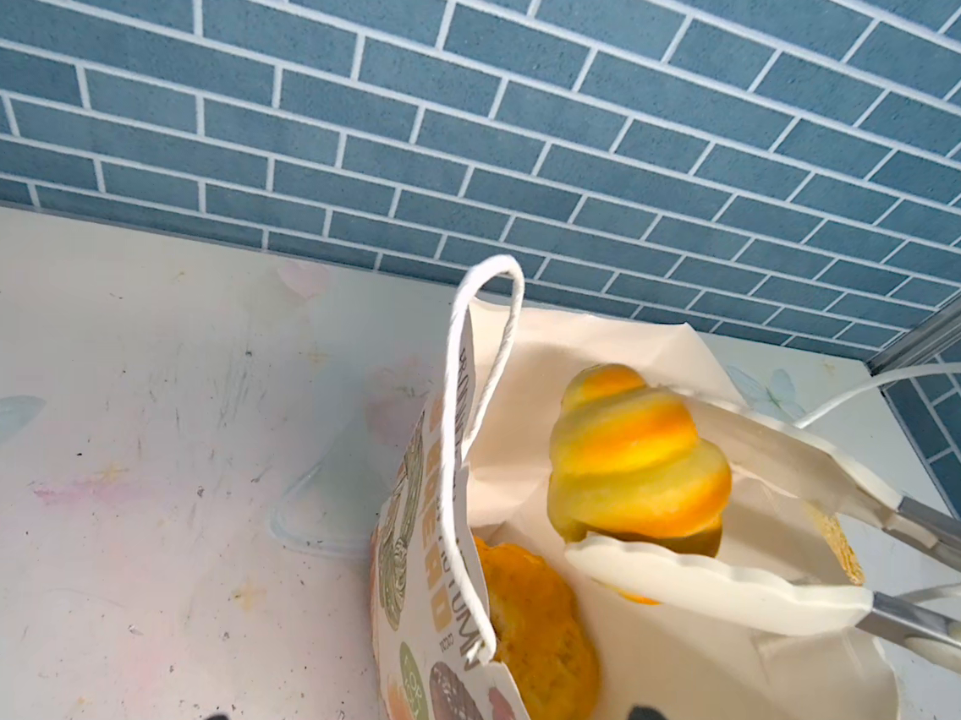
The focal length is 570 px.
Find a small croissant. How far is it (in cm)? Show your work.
Pixel: (638, 477)
Opposite edges: (549, 448), (729, 467)
Size in pixels = sqrt((729 - 549)**2 + (467 - 448)**2) = 181 px
Actual size ~ 6.4 cm
Depth = focal length * actual size / size in pixels = 570 * 6.4 / 181 = 20.2 cm
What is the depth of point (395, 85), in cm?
48.3
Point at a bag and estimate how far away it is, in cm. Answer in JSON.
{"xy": [784, 706], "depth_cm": 21.3}
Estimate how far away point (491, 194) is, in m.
0.577
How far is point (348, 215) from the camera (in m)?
0.584
